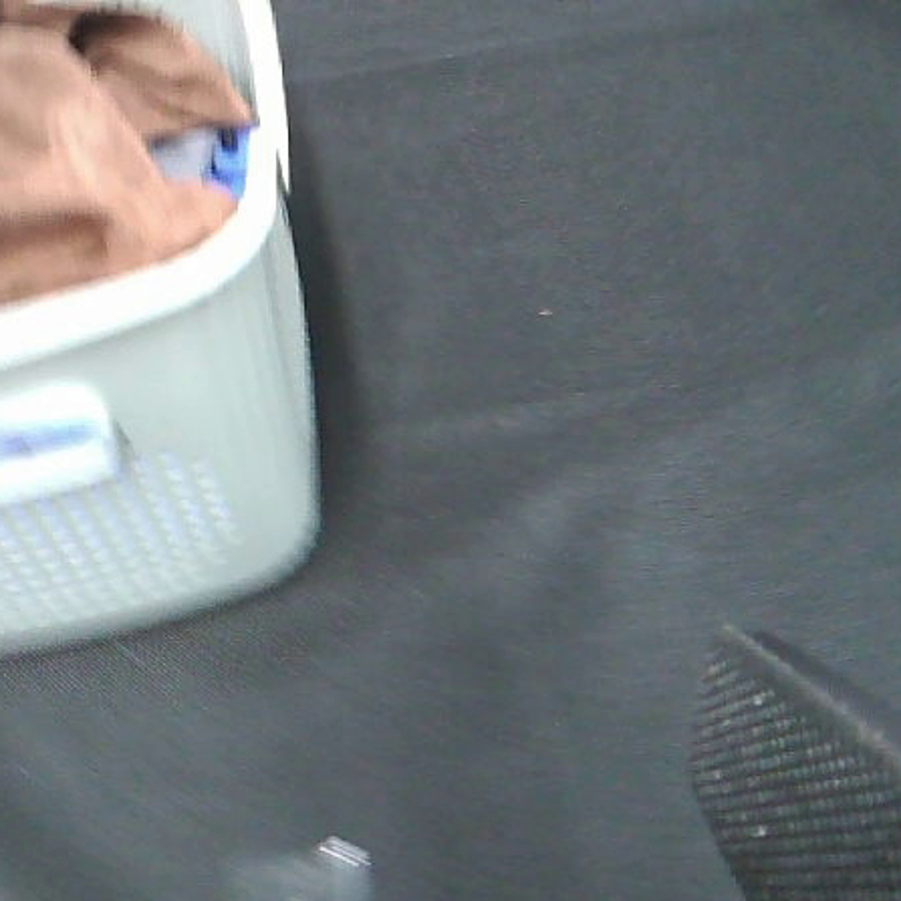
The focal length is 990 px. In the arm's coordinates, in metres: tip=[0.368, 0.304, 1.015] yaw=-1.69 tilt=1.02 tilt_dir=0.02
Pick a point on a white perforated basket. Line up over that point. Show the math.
White perforated basket: at (152, 486)
Where the gripper would land: below the image
Error right in the image ≈ -0.095 m
Error up in the image ≈ 0.162 m
Image right, in the arm's axes = (cos(yaw), sin(yaw)) = (cos(-1.69), sin(-1.69)) = (-0.119, -0.993)
Image up, in the arm's axes = (-sin(yaw), cos(yaw)) = (0.993, -0.119)
Move = error right * image right + error up * image up = -0.095 * (-0.119, -0.993) + 0.162 * (0.993, -0.119) = (0.172, 0.075) m
New position = tip + move = (0.368, 0.304) + (0.172, 0.075) = (0.540, 0.379) m
Length of the move = sqrt(0.172^2 + 0.075^2) = 0.188 m
Lined up to begin with (within 0.02 m)? 0.188 >= 0.02, so no
